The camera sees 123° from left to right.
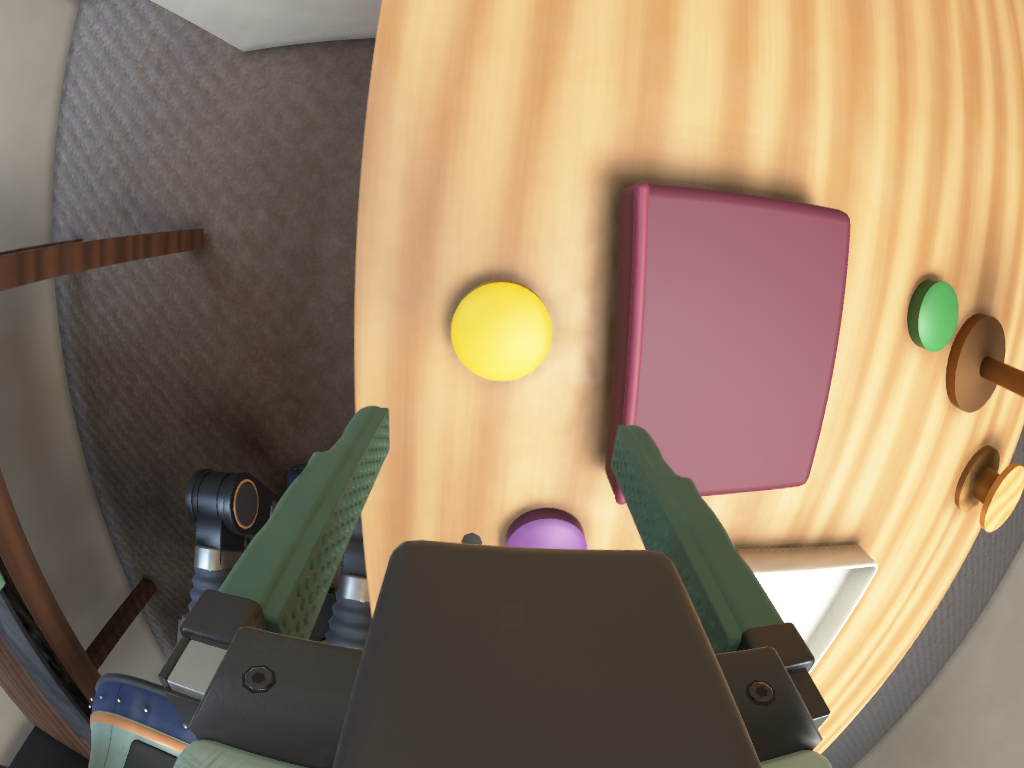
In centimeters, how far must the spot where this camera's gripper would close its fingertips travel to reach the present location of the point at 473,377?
11.9

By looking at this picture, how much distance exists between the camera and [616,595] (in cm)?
4.2

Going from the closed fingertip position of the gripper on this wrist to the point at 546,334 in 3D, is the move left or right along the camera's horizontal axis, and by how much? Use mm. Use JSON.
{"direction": "right", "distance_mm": 22}

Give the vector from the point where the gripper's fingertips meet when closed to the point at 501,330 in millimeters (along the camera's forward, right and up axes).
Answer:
(90, -2, 48)

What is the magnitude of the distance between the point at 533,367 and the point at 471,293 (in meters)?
0.054

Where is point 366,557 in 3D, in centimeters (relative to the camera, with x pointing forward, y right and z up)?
(32.7, -10.8, -12.9)

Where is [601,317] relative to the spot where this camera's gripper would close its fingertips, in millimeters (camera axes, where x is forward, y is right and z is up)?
(105, 55, 58)

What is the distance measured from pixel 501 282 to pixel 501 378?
0.177 feet

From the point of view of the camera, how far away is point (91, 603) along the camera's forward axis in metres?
1.068

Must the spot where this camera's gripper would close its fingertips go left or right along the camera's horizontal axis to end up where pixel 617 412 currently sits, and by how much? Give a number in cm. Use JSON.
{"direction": "right", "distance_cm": 6.3}

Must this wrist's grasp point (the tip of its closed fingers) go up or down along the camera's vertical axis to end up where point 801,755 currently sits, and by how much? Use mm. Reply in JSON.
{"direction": "down", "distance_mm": 28}

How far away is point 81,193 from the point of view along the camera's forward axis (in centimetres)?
86.2

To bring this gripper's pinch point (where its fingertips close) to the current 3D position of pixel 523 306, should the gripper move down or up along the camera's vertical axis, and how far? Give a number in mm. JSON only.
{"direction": "up", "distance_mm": 61}

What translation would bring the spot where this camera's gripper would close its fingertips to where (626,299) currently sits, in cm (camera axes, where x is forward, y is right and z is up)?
(7.1, 6.2, 6.3)

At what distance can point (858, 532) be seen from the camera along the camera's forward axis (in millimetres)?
337

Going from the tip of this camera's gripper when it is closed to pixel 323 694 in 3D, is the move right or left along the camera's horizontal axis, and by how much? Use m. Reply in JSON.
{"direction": "left", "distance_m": 0.020}

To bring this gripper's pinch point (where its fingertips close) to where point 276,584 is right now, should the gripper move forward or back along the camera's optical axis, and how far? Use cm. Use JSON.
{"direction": "back", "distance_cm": 9.1}

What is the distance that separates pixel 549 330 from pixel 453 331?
53 millimetres

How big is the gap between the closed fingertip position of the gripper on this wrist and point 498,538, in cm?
17.8

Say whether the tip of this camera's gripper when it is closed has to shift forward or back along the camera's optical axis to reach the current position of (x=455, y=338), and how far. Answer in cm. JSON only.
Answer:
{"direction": "forward", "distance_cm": 9.3}
